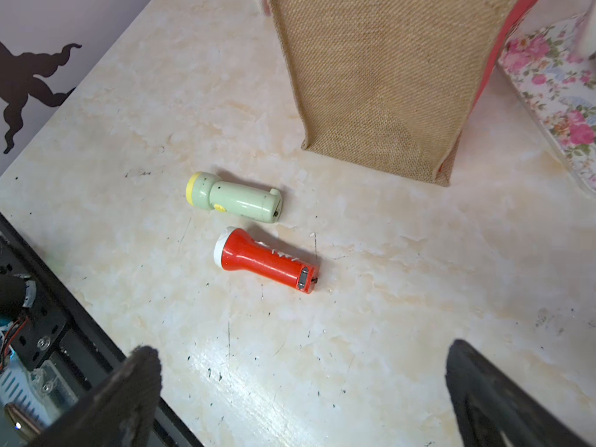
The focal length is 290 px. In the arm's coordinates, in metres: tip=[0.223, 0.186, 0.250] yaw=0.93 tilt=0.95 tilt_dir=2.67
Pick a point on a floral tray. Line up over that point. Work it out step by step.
Floral tray: at (567, 114)
Spot straight below the gripper: (358, 357)
Gap right in the image ~ 0.258 m
Gap up in the image ~ 0.235 m
Image right, in the arm's axes = (cos(yaw), sin(yaw)) = (cos(0.93), sin(0.93)) = (0.598, 0.802)
Image up, in the arm's axes = (-sin(yaw), cos(yaw)) = (-0.802, 0.598)
Move = gap right * image right + gap up * image up = 0.258 * (0.598, 0.802) + 0.235 * (-0.802, 0.598) = (-0.034, 0.347) m
Target = tip + move = (0.223, 0.186) + (-0.034, 0.347) = (0.189, 0.533) m
Length of the move = sqrt((-0.034)**2 + 0.347**2) = 0.349 m
Lined up already (within 0.02 m)? 0.349 >= 0.02, so no
